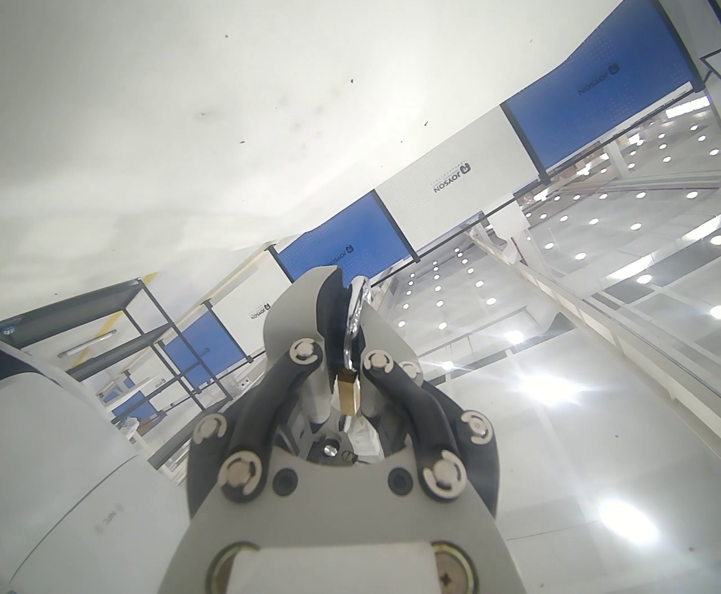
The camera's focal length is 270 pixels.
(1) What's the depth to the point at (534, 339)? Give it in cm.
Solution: approximately 502.8cm
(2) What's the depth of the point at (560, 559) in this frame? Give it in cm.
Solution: approximately 388.3cm
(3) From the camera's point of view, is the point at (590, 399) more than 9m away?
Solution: no
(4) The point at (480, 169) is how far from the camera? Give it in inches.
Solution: approximately 103.8in
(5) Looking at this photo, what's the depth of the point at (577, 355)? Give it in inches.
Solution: approximately 174.0in
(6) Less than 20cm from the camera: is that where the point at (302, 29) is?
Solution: yes
